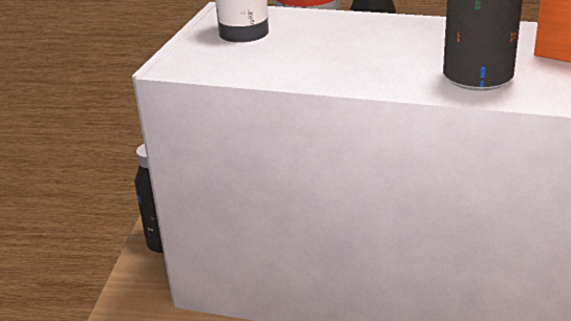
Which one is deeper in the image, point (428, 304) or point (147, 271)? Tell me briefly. I think point (147, 271).
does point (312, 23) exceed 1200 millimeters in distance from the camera no
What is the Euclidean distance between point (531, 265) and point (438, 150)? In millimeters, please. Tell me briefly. About 124 millimeters.
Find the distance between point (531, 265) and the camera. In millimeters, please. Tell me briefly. I'd estimate 594 millimeters.
